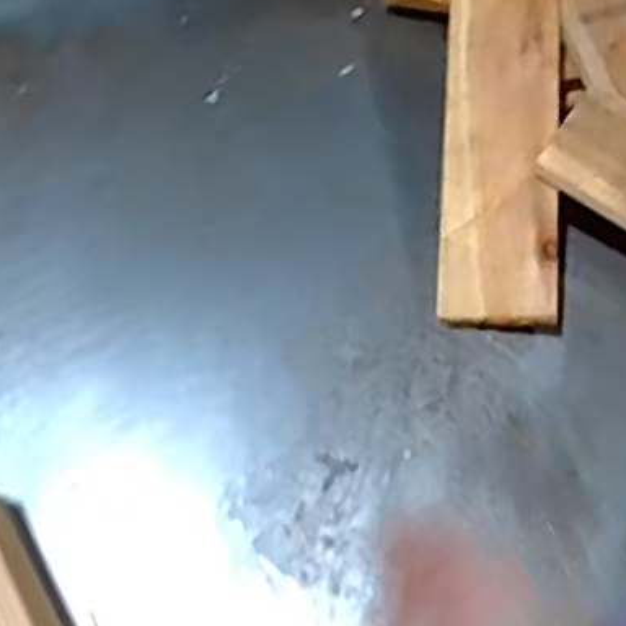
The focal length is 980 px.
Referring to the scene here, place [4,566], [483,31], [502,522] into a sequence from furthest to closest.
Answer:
1. [483,31]
2. [502,522]
3. [4,566]

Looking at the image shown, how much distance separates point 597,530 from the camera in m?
0.598

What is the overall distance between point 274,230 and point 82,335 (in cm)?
14.6

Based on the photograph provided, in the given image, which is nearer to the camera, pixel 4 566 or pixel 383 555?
pixel 4 566

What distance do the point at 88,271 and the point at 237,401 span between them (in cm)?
14.7

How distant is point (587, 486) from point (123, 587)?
28.2cm

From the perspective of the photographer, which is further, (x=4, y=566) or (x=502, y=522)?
(x=502, y=522)

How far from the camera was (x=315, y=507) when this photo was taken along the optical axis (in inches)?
24.47

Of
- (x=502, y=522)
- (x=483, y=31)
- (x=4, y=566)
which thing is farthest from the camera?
(x=483, y=31)

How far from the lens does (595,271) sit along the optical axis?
0.669 m

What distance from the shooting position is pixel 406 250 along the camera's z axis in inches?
27.03

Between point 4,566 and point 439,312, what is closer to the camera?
point 4,566

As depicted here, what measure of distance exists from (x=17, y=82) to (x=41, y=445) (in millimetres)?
287

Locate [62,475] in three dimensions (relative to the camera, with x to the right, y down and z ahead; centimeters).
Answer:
(-15.2, 9.7, 64.7)

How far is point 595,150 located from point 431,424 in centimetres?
20.7

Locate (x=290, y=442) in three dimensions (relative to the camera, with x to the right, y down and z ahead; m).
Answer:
(-0.012, 0.079, 0.640)

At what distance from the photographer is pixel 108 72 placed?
76.3 cm

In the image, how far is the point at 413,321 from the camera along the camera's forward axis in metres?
0.665

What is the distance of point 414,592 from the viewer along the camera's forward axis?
23.38 inches

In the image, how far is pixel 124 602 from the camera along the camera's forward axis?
24.09 inches

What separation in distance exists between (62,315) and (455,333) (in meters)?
0.266

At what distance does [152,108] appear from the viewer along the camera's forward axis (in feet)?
2.460

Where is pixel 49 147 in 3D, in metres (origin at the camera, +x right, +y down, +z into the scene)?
(-0.195, -0.125, 0.747)
